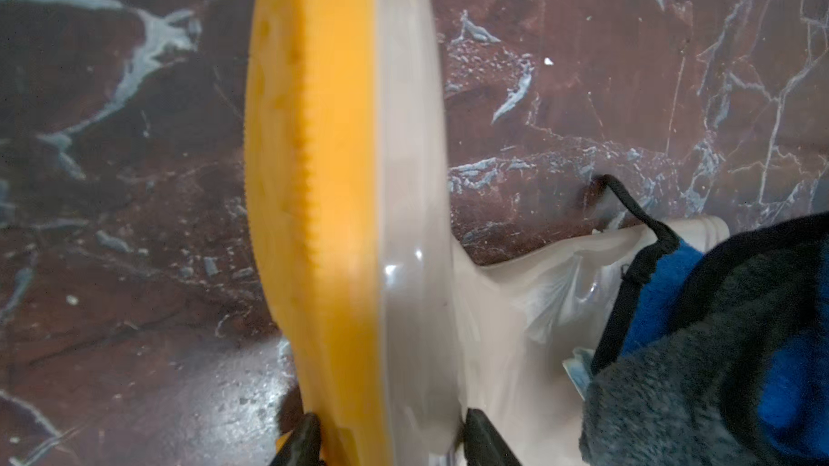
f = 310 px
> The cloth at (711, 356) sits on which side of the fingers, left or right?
right
